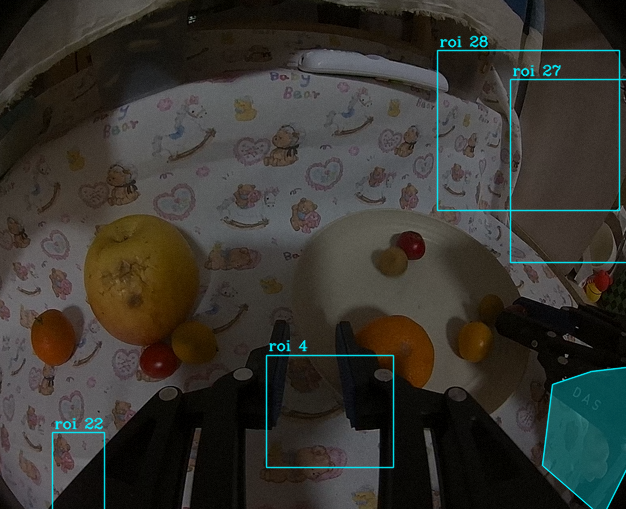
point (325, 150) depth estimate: 20.0 cm.
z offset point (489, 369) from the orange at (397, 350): 2.2 cm.
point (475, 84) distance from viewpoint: 21.0 cm.
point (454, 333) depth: 16.1 cm.
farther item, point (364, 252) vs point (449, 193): Point (449, 193).
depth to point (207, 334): 14.0 cm.
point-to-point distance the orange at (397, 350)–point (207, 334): 11.3 cm.
